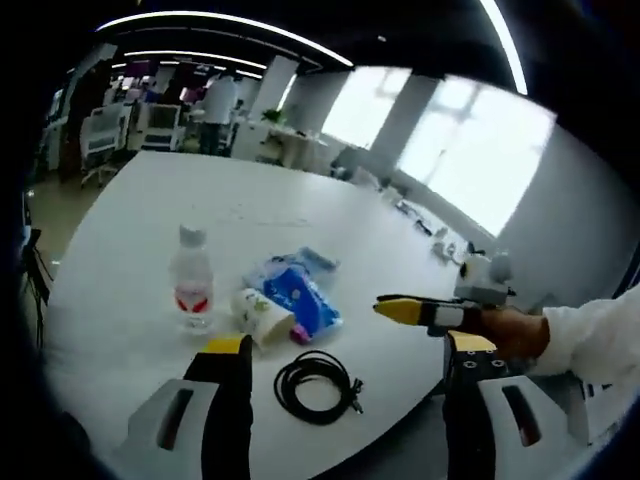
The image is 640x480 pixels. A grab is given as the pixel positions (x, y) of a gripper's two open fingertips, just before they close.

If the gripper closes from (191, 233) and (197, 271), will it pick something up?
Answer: Yes

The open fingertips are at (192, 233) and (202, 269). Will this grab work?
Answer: Yes

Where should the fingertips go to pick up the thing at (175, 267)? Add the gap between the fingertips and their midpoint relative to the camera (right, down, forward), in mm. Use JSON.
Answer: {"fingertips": [[168, 257], [211, 240]], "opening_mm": 59, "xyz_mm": [-161, 2, 186]}

